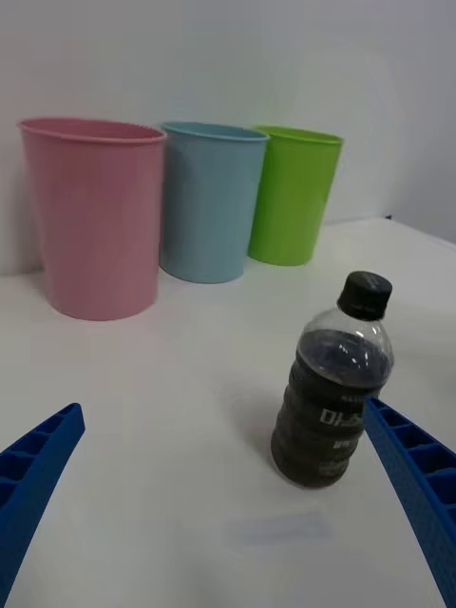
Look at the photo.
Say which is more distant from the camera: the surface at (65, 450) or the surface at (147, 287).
The surface at (147, 287).
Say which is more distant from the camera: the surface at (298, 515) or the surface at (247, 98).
The surface at (247, 98).
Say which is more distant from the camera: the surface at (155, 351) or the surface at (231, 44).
The surface at (231, 44).
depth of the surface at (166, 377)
Approximately 0.407 metres.
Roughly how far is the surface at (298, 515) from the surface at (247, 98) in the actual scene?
Approximately 0.632 metres.
